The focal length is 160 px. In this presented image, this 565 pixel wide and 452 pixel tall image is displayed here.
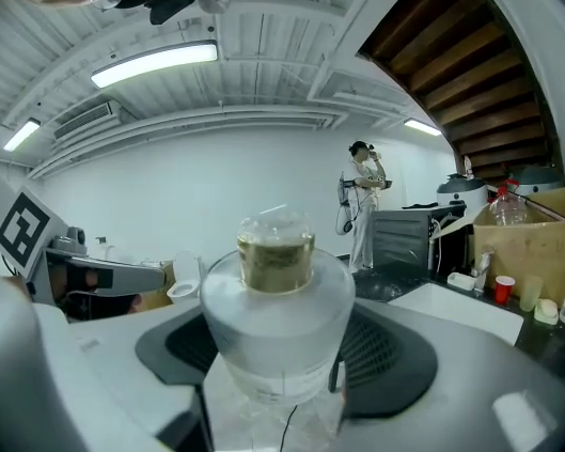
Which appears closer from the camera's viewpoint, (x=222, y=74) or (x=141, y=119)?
(x=222, y=74)

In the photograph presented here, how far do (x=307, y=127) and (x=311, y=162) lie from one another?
0.616 m

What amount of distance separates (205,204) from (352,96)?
8.197 feet

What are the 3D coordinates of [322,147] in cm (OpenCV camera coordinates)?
(65.3, -127.4, 244.9)

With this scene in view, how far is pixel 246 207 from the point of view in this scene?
7.457 feet

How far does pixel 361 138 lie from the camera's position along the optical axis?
8.495 ft

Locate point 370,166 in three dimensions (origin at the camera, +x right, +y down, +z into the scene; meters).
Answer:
(1.605, -1.078, 2.641)

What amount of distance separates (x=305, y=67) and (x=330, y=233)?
2345 mm

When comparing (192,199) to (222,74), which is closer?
(222,74)

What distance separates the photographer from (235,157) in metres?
2.197

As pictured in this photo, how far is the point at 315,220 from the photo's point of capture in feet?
8.194

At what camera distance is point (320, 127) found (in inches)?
94.96

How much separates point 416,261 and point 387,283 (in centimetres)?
44.1

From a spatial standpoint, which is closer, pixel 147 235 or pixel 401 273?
pixel 401 273

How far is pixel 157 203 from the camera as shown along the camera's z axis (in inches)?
79.29

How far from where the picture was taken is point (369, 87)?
168.7cm

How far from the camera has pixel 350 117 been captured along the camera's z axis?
2415mm

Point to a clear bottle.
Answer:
[278, 308]
